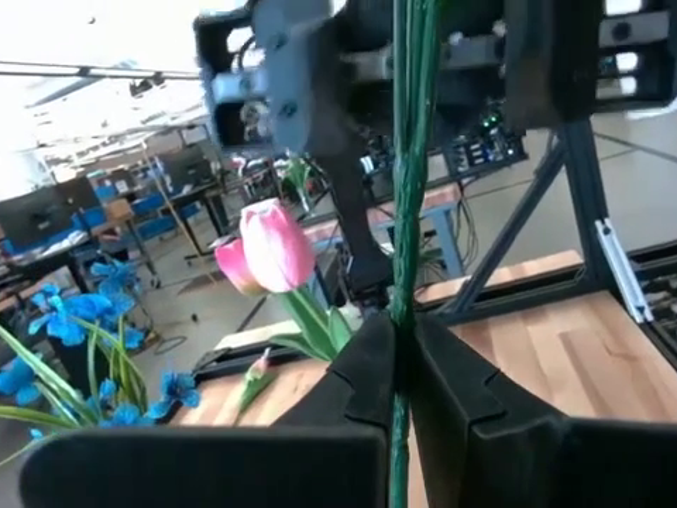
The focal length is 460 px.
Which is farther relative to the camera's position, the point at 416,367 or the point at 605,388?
the point at 605,388

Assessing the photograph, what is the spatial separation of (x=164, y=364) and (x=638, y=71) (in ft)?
12.95

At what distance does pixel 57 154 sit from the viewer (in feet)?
16.62

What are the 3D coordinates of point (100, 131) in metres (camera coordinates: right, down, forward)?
(-2.642, -1.358, 5.206)

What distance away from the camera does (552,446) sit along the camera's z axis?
1.60 inches

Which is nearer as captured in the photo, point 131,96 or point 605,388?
point 605,388

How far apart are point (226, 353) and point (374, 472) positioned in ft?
3.09

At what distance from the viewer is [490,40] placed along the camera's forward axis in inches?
6.46

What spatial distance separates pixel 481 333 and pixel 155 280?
5908 mm

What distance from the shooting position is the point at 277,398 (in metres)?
0.73

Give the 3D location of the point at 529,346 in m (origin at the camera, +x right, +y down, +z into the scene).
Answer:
(0.266, 0.129, 0.623)

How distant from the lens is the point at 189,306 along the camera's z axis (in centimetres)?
499.6

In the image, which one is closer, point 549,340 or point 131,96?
point 549,340

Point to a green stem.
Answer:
[402, 168]

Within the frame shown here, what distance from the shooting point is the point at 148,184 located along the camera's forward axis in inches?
216.46

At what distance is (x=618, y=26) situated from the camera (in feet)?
0.53

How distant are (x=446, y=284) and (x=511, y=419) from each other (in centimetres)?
85.9

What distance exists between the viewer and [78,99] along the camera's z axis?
5.04 m
